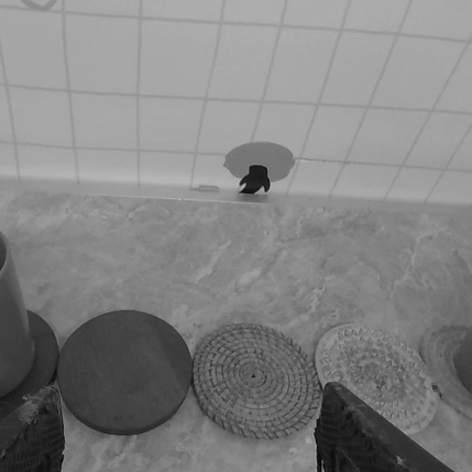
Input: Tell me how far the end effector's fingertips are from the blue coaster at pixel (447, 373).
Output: 370 millimetres
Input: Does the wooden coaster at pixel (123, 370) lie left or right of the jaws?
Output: left
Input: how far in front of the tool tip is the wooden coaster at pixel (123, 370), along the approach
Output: 198 millimetres
